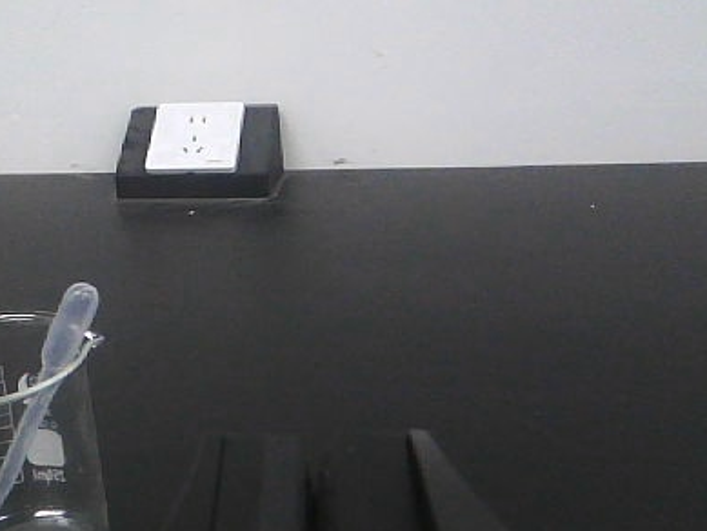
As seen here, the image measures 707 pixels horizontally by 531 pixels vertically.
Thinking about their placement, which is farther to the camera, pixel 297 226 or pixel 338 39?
pixel 338 39

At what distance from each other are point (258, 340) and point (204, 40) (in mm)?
404

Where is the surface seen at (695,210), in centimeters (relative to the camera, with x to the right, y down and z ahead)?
(27.1, -4.4, 72.8)

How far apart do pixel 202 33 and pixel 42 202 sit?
0.716 ft

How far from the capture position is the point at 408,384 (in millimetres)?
491

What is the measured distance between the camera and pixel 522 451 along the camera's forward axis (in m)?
0.427

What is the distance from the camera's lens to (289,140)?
877 millimetres

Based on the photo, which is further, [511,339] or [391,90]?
[391,90]

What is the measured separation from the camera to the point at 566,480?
0.405 meters

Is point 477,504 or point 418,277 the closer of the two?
point 477,504

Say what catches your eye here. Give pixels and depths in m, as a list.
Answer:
- dropper pipette [64, 331]: 0.313 m

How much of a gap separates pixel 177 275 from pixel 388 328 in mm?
178

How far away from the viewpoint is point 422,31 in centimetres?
82.7

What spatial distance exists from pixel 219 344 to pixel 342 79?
0.387 meters

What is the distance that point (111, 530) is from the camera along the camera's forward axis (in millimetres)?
378

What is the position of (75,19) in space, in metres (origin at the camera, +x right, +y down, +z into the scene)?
(-0.265, -0.235, 0.845)

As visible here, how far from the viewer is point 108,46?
2.797ft

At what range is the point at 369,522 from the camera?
98 mm
